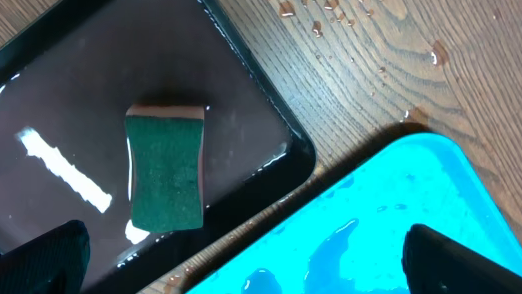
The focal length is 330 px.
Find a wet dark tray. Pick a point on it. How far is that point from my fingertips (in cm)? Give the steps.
Where the fingertips would meet: pixel (242, 239), depth ≈ 9.5 cm
Wet dark tray: pixel (135, 42), depth ≈ 23.3 cm
Forward = object depth − fingertip depth = 23.3 − 9.5 = 13.8 cm
Right of the fingertips ≈ -7.8 cm
Down from the fingertips ≈ -9.2 cm
Total distance = √(forward² + right² + down²) = √(13.8² + (-7.8)² + (-9.2)²) = 18.3 cm
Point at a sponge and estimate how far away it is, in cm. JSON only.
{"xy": [163, 128], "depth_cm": 22.2}
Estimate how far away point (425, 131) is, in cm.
28.1
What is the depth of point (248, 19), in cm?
23.9
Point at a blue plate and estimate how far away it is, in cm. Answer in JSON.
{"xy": [326, 258], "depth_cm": 30.4}
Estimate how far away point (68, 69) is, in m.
0.233
